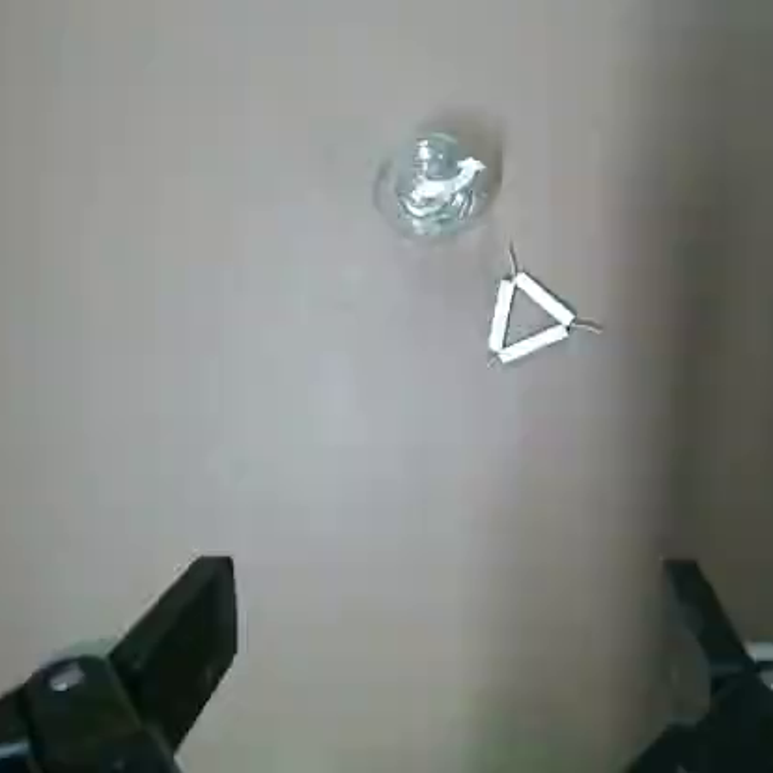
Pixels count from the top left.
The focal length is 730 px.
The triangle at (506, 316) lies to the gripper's right.
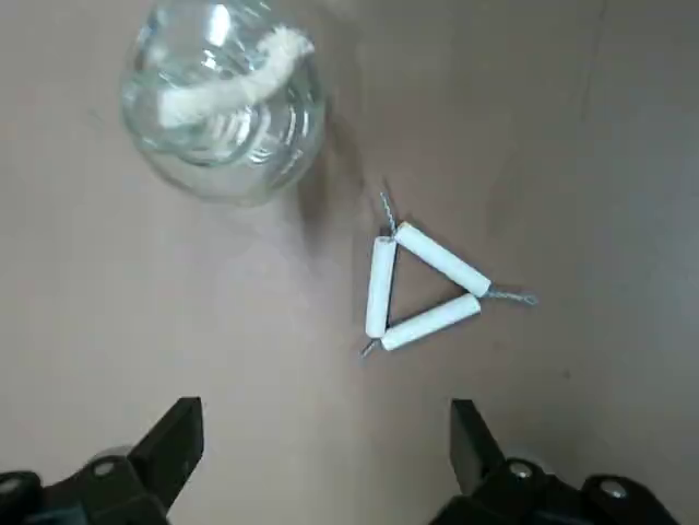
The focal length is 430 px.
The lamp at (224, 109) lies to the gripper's left.
